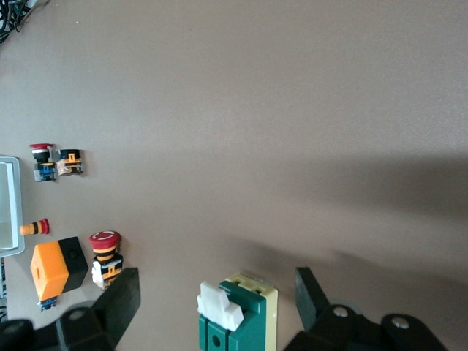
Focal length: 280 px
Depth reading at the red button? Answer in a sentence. The depth of the red button is 392mm.
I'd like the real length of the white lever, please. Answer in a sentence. The true length of the white lever, not its pixel size, is 38mm.
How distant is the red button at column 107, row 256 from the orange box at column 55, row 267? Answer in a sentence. Taking depth into account, the orange box and the red button are 151mm apart.
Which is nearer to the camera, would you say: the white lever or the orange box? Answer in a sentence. Of the white lever and the orange box, the one in front from the camera's view is the white lever.
